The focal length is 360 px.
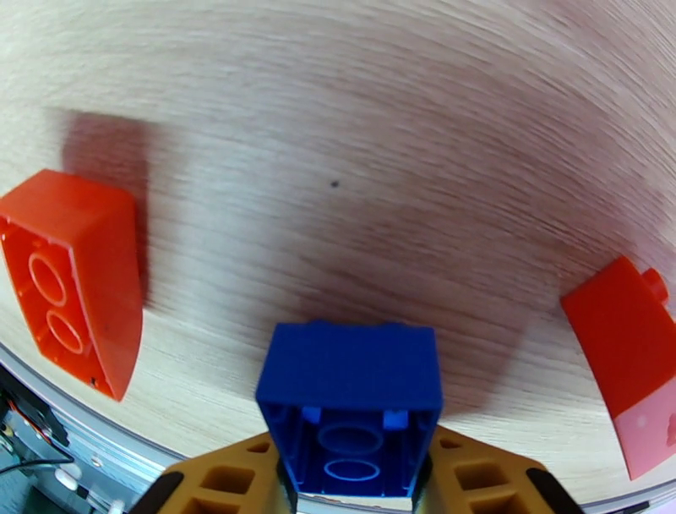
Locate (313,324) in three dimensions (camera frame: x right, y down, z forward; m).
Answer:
(-0.007, 0.012, 0.071)

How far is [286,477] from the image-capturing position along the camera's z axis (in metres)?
0.074

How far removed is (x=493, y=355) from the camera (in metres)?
0.077

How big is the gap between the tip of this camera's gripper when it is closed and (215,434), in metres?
0.061

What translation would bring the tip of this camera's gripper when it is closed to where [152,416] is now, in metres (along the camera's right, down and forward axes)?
(-0.084, 0.013, 0.030)

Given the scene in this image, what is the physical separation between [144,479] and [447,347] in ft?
0.837

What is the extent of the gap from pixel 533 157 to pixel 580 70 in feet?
0.061

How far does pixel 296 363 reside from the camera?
62mm

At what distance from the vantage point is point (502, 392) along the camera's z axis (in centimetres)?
8.5

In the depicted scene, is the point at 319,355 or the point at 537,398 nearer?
the point at 319,355

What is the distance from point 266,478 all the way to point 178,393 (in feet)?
0.186

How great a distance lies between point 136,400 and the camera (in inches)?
4.49

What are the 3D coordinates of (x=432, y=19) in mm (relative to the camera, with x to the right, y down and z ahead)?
(12, -36, 42)

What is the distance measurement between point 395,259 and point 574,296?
40mm

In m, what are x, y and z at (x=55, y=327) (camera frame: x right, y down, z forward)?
(-0.070, 0.015, 0.060)

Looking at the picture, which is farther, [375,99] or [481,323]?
[481,323]

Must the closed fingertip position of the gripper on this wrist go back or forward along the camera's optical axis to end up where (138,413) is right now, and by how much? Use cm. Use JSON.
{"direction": "forward", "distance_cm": 3.2}

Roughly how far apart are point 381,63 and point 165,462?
0.221 metres

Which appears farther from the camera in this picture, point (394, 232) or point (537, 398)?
point (537, 398)

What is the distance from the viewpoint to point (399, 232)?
0.062 meters

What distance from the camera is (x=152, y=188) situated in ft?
0.204

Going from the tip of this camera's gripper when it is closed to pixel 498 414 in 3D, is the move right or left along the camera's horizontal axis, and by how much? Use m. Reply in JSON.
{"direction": "right", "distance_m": 0.042}

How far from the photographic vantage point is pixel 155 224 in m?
0.067

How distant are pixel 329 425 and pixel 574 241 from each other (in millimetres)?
58

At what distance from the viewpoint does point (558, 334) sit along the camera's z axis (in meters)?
0.072
